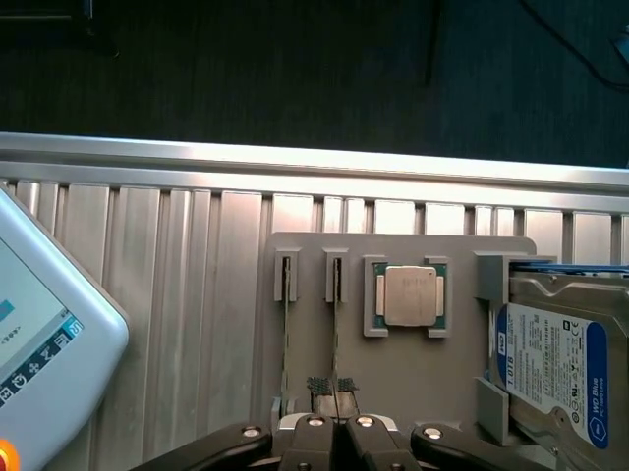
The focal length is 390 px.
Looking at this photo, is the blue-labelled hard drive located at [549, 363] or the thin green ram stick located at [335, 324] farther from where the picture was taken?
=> The thin green ram stick
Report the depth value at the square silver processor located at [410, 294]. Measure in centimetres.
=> 28.0 centimetres
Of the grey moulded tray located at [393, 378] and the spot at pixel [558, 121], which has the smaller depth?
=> The grey moulded tray located at [393, 378]
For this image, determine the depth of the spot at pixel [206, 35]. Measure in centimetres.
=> 117.6 centimetres
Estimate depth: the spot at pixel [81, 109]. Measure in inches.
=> 45.1 inches
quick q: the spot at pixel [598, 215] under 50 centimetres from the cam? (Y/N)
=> Y
